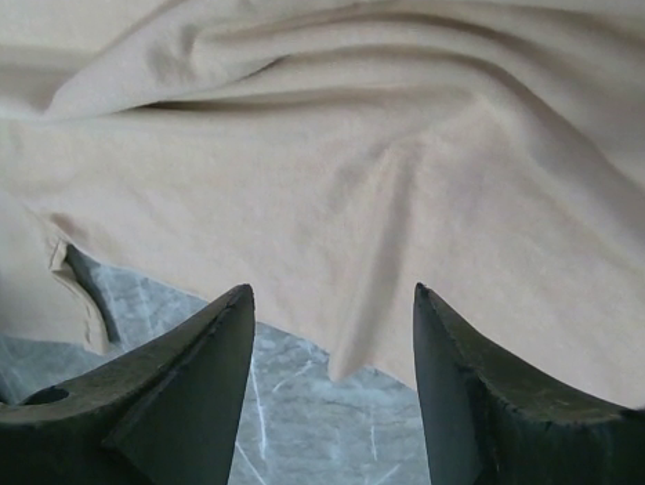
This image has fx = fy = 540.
How far from the camera would you say the surface at (459, 310) is? -> approx. 229 millimeters
What depth does the camera see the surface at (258, 382) at? -> approx. 326 millimeters
The surface at (517, 281) to the surface at (258, 382), how far? -> approx. 176 millimeters
Need the farther of the surface at (271, 431) and the surface at (624, 238) from the camera. -> the surface at (271, 431)
Can you measure the surface at (271, 431) to the surface at (560, 300)? -> approx. 214 millimeters
